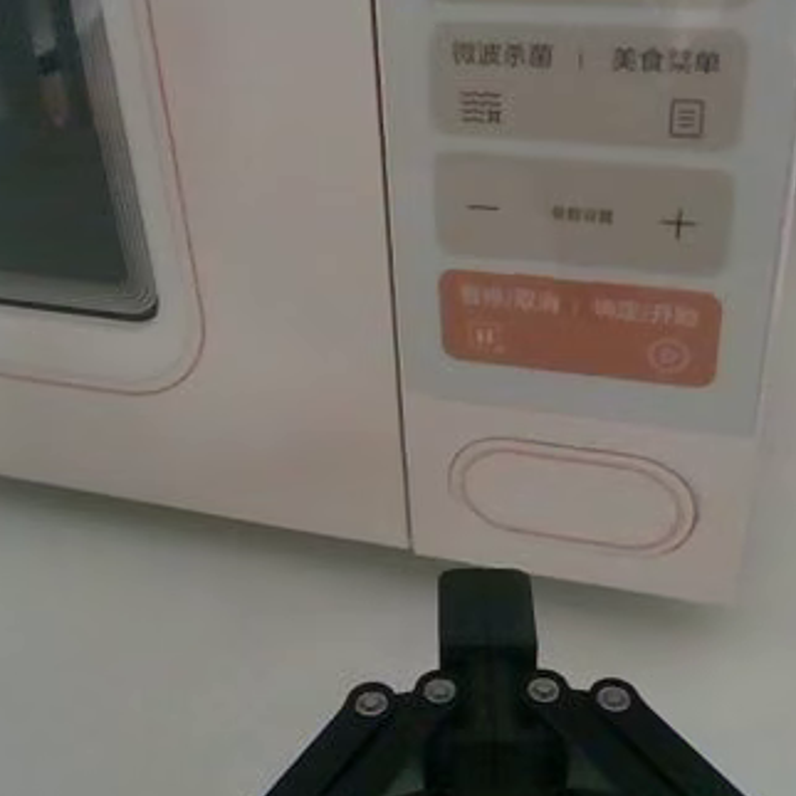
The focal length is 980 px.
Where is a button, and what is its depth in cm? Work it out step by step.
Position in the image: (582, 490)
Edge pixels: (450, 472), (695, 515)
Size in pixels = sqrt((695 - 450)^2 + (515 - 472)^2) = 249 px
Physical size: about 5.7 cm
Distance = focal length * physical size / size in pixels = 980 * 5.7 / 249 = 22.4 cm
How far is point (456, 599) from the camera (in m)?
0.155
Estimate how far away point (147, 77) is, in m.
0.207
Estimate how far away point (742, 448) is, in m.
0.207
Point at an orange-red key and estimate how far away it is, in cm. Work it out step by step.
Position in the image: (582, 325)
Edge pixels: (441, 314), (719, 341)
Size in pixels = sqrt((719 - 441)^2 + (341 - 314)^2) = 279 px
Physical size: about 5.8 cm
Distance = focal length * physical size / size in pixels = 980 * 5.8 / 279 = 20.4 cm
